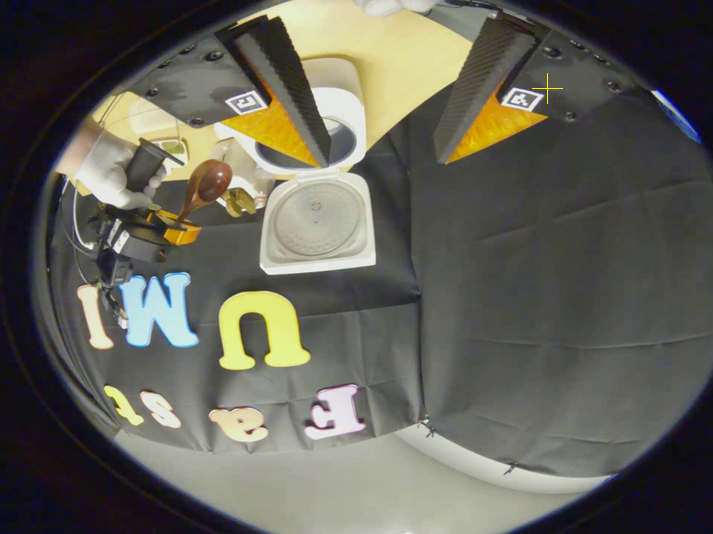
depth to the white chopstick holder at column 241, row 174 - 519 mm
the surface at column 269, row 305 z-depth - 866 mm
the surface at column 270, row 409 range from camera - 828 mm
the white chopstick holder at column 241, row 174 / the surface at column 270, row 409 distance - 1036 mm
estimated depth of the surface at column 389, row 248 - 1069 mm
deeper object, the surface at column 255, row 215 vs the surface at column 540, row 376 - the surface at column 255, row 215
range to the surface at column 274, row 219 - 533 mm
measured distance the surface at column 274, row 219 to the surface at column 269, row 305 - 468 mm
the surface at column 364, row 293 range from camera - 1018 mm
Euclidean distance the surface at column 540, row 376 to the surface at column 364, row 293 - 809 mm
